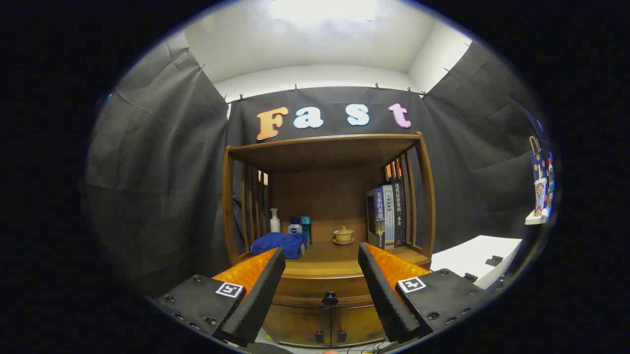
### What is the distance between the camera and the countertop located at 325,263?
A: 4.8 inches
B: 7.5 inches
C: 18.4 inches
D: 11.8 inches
C

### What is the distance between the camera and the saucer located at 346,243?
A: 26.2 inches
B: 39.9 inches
A

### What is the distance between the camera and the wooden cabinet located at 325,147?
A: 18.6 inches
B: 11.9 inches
A

